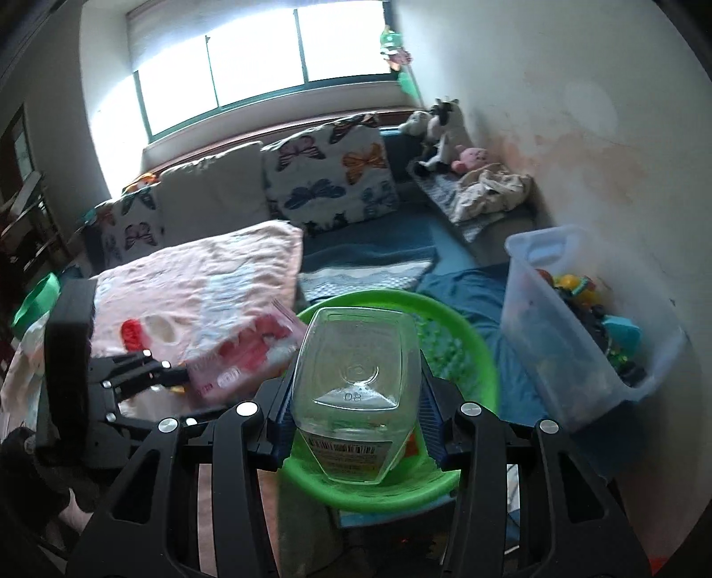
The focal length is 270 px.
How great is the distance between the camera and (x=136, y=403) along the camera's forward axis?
253 mm

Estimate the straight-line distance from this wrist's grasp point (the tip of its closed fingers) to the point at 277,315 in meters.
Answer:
0.12

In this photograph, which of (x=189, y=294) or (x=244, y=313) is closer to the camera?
(x=244, y=313)

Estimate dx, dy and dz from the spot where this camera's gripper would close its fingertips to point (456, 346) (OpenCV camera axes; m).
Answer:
(0.124, 0.039, 0.199)

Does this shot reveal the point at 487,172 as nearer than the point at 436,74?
Yes

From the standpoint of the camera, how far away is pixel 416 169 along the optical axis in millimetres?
1167

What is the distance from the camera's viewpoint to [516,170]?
32.22 inches

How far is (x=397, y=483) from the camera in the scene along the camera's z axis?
223mm

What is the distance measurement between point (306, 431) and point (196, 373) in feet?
0.52

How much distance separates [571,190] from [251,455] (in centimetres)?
89.1

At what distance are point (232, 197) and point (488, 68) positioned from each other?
120.8 cm

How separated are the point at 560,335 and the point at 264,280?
54.3 cm

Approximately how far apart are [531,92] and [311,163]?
911 millimetres

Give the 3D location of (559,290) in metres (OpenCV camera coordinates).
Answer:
(0.397, 0.008, 0.435)

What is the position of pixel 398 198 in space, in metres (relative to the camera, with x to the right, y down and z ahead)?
(0.194, -0.422, 1.259)

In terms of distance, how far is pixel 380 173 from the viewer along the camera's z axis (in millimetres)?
1162

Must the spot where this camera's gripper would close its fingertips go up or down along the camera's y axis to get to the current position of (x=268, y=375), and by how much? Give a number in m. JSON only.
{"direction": "down", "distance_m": 0.030}

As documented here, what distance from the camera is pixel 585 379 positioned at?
340mm

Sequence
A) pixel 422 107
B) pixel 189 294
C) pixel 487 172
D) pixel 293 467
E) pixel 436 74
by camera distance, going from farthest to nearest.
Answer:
1. pixel 422 107
2. pixel 436 74
3. pixel 487 172
4. pixel 189 294
5. pixel 293 467

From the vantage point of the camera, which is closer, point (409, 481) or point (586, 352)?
point (409, 481)

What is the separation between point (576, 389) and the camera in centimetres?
36.7

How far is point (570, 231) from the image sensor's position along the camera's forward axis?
21.84 inches

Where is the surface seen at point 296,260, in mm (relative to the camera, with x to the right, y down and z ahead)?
(-113, -48, 498)

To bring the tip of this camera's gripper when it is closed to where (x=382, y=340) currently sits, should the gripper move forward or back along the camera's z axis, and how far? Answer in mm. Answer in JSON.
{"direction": "back", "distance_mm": 26}

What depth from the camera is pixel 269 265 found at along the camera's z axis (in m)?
0.47

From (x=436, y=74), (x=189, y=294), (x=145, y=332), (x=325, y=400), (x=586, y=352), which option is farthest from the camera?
(x=436, y=74)

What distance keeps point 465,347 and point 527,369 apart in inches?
14.33
